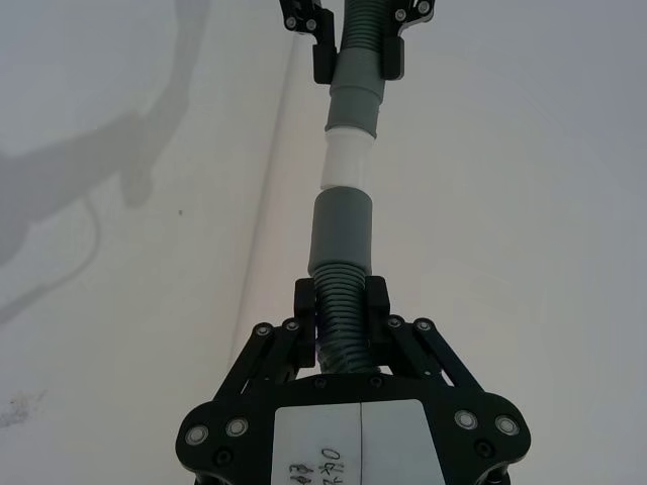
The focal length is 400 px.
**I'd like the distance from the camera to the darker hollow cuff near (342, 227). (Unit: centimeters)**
16.9 centimetres.

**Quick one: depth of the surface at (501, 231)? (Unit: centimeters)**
43.3 centimetres.

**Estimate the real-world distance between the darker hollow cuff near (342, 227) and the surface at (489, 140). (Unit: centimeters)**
33.9 centimetres.

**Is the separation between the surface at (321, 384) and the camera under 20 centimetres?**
Yes.

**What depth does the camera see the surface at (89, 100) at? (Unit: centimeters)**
20.6 centimetres.

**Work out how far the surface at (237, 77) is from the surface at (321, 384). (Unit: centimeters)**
28.5 centimetres.

